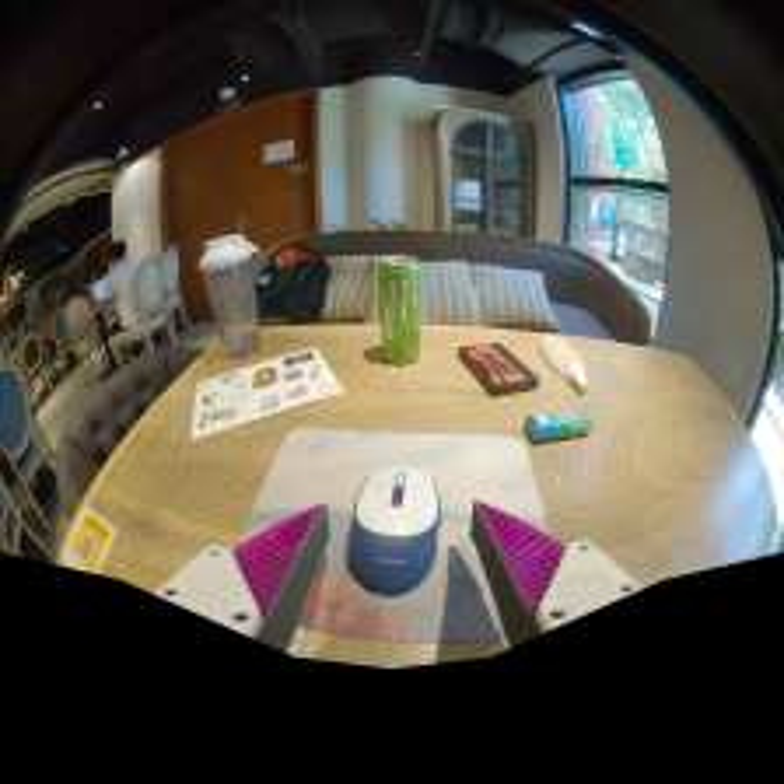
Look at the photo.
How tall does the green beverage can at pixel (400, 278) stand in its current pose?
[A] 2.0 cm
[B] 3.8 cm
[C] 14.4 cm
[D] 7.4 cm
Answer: C
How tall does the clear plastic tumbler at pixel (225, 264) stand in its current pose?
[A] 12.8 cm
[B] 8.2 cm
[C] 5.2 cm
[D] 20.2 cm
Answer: D
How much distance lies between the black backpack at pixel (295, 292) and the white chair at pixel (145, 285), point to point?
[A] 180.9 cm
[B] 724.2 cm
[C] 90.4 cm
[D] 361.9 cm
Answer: A
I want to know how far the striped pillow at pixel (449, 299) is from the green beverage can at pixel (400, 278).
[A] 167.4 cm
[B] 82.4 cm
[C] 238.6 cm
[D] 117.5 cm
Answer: B
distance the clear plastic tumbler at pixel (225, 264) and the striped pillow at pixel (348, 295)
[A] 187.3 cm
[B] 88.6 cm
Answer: B
